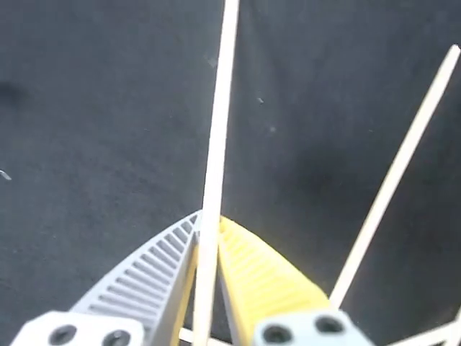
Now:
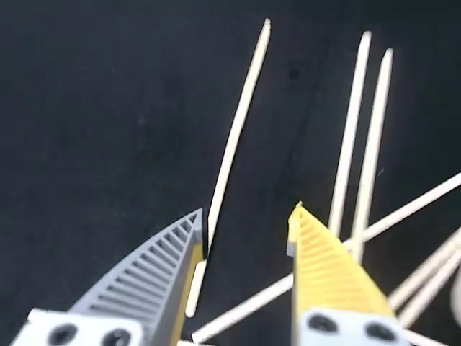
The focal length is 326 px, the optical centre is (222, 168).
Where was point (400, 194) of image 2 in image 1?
out of view
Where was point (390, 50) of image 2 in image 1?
out of view
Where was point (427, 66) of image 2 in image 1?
out of view
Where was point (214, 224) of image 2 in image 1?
[351, 274]
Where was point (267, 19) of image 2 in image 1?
[454, 44]
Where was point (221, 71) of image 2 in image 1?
[387, 102]
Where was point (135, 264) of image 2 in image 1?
on the gripper
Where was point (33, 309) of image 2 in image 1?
hidden
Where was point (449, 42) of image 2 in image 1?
out of view
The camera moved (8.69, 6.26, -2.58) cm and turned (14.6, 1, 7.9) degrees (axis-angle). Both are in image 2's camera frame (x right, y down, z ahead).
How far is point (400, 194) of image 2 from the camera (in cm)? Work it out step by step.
In image 1: out of view, so can't triangulate
Estimated depth: about 19.3 cm
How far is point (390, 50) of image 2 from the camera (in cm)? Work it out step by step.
In image 1: out of view, so can't triangulate
Estimated depth: about 21.1 cm
